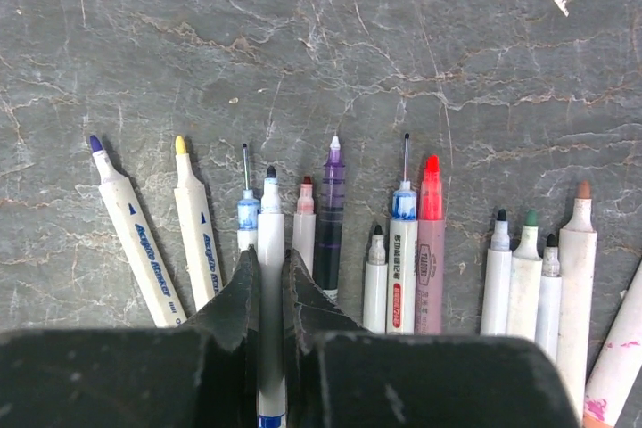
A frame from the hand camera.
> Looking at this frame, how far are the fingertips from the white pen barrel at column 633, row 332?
15.6 cm
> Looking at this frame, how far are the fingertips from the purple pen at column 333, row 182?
4.0 cm
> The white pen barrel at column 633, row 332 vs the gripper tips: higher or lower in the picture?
lower
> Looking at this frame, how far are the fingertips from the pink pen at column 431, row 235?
6.5 cm
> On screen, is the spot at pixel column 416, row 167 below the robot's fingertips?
no
